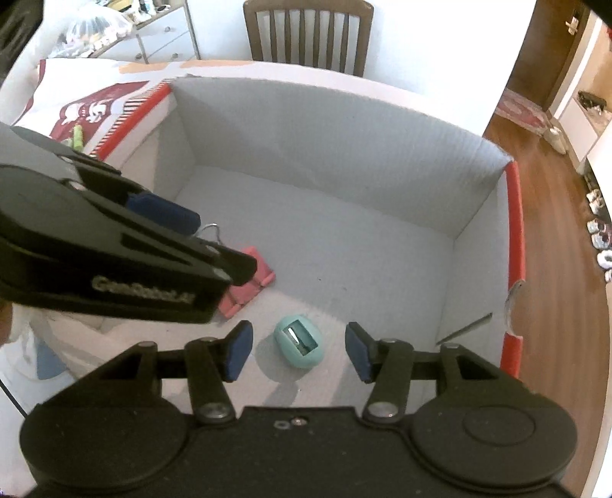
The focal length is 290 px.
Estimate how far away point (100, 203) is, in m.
0.075
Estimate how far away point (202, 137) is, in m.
0.243
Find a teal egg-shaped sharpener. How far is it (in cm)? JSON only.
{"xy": [299, 341], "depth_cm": 18.6}
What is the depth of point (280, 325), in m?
0.191
